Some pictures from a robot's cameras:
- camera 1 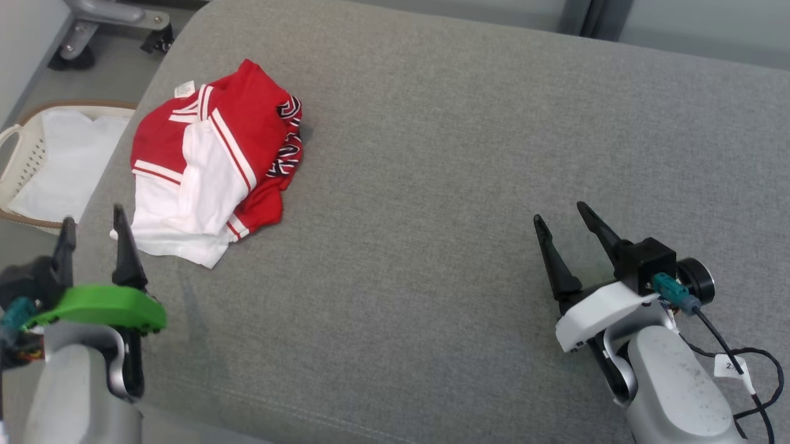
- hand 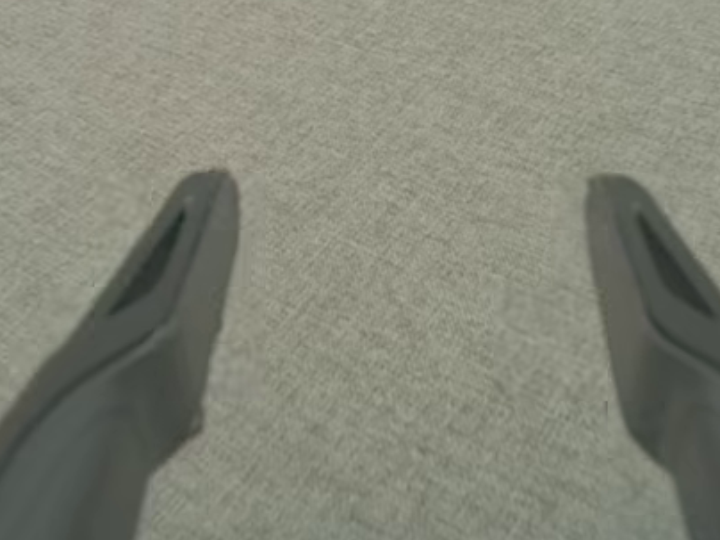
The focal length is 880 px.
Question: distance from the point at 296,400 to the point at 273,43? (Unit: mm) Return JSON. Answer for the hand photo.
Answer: {"value_mm": 116}

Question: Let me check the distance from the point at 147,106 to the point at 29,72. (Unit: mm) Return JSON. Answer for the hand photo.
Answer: {"value_mm": 44}

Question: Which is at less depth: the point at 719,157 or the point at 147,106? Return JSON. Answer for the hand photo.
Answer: {"value": "point at 719,157"}

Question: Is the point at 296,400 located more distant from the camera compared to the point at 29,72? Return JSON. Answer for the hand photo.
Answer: {"value": false}

